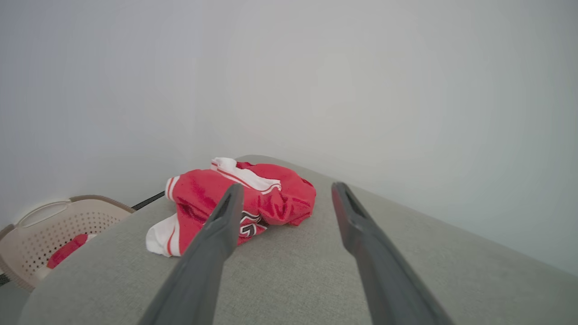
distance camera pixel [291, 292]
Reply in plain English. Pixel [291, 292] has a depth from the camera of 0.248 m.
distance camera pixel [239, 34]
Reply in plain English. Pixel [239, 34] has a depth from the camera of 0.661 m.
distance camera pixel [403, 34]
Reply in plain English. Pixel [403, 34] has a depth from the camera of 0.536 m.
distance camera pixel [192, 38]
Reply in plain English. Pixel [192, 38] has a depth from the camera of 0.725 m.
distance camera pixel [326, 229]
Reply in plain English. Pixel [326, 229] has a depth from the camera of 0.343 m.
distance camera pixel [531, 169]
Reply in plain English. Pixel [531, 169] has a depth from the camera of 0.533 m.
